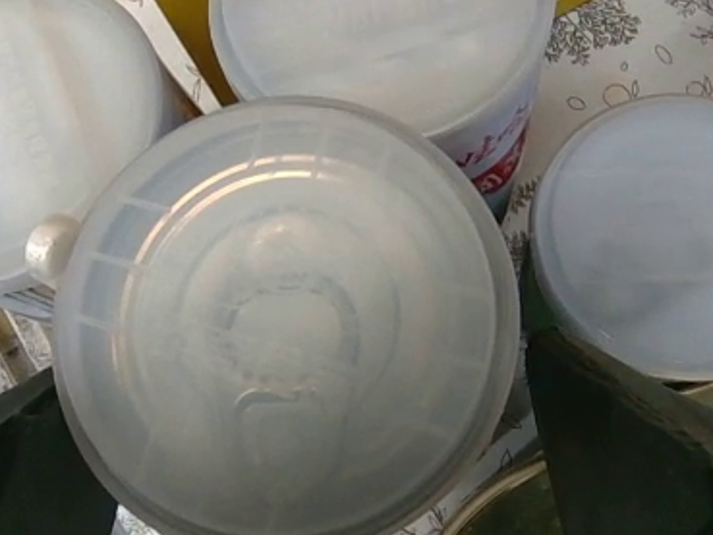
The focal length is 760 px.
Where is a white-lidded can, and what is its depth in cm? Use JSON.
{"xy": [10, 103], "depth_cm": 14.3}
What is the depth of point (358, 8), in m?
0.14
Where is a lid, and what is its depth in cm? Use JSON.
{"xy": [288, 298], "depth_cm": 10.1}
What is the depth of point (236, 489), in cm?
9.7
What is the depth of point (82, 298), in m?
0.10
